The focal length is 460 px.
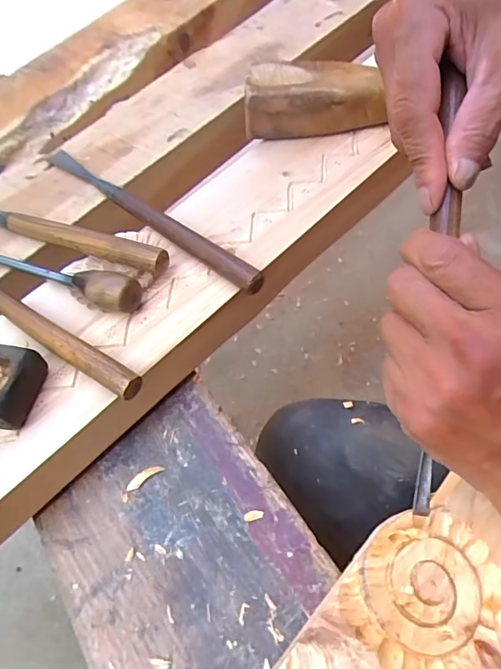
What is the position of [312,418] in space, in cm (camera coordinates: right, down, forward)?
(5.3, 7.2, 39.4)

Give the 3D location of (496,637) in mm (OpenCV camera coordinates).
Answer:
(117, 144, 219)

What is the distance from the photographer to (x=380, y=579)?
0.769ft

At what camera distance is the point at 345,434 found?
1.243 ft

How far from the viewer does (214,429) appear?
0.34m

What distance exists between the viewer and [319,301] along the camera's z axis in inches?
42.44

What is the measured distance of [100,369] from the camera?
0.29m

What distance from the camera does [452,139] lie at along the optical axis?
231 mm

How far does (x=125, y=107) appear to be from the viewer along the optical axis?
1.580 ft

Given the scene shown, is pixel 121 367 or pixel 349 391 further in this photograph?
pixel 349 391

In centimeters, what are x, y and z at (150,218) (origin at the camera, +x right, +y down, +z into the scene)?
(-8.0, -9.3, 36.9)

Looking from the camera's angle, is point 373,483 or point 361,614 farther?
point 373,483

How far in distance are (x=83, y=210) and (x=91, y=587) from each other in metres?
0.29

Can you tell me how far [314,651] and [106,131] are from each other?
0.46 m

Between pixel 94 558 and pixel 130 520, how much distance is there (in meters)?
0.03

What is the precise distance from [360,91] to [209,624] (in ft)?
1.38

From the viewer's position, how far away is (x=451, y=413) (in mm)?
207

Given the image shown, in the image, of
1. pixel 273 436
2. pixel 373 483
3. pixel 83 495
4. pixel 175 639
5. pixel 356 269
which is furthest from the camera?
pixel 356 269

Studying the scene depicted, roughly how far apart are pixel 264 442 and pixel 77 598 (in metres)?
0.18

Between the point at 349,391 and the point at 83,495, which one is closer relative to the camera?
the point at 83,495

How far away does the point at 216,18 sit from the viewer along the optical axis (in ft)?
2.10

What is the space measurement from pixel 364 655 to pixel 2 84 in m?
0.62

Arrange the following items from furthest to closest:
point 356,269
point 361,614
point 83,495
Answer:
point 356,269 > point 83,495 > point 361,614
